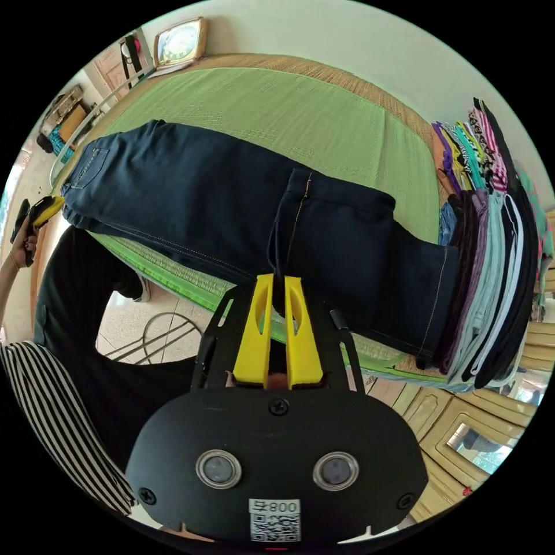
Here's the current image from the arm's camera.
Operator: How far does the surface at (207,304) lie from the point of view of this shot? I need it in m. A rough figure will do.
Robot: 0.23 m.
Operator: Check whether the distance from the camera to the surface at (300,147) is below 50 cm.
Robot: Yes.
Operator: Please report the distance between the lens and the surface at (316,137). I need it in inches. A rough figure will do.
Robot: 10 in.
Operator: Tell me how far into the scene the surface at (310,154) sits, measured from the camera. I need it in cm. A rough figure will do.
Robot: 26 cm.
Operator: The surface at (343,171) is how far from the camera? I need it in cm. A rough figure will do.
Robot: 27 cm.
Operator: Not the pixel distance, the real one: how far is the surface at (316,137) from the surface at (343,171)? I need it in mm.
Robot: 103 mm.
